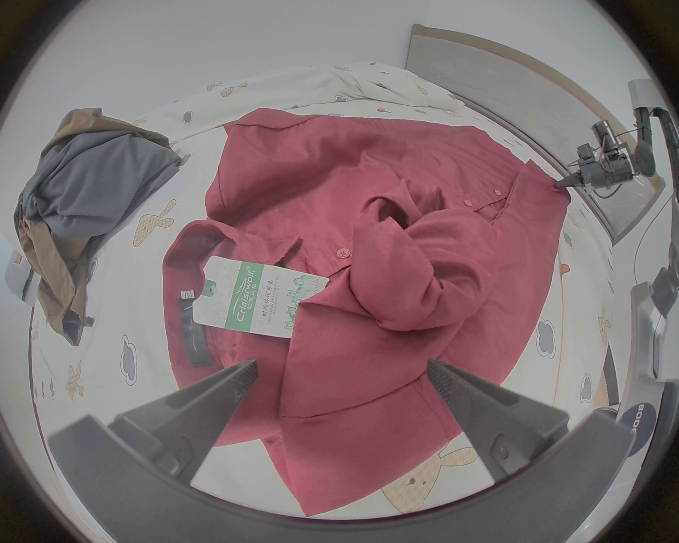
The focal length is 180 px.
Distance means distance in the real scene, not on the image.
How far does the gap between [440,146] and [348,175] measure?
223 millimetres

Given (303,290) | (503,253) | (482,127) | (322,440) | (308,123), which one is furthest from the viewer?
(482,127)

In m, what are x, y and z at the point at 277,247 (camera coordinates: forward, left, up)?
(0.151, 0.053, 0.021)

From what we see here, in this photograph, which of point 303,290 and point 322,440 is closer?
point 322,440

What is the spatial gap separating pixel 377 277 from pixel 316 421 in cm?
9.1

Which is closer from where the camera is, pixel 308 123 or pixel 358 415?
pixel 358 415

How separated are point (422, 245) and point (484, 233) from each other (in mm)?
53

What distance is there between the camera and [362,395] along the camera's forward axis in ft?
0.321

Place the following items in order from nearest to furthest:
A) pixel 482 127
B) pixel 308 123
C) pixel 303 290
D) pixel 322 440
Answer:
pixel 322 440 → pixel 303 290 → pixel 308 123 → pixel 482 127

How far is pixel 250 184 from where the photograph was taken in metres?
0.147

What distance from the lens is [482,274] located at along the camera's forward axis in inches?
3.57

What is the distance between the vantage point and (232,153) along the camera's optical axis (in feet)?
0.438

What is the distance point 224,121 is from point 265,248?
1.655 feet

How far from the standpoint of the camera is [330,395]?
9.5 centimetres

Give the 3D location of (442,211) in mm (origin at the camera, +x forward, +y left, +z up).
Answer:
(111, -70, 41)

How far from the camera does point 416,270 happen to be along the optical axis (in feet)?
0.284

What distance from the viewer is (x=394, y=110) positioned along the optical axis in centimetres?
38.9

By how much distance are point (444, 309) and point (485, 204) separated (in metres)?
0.218

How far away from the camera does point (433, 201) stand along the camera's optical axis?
0.402 ft

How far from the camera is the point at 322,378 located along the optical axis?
99 mm

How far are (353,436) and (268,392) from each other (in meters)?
0.058

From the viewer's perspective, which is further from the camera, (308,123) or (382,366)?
(308,123)

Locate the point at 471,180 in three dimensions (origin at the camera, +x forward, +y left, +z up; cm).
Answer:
(23.0, -20.7, 14.4)
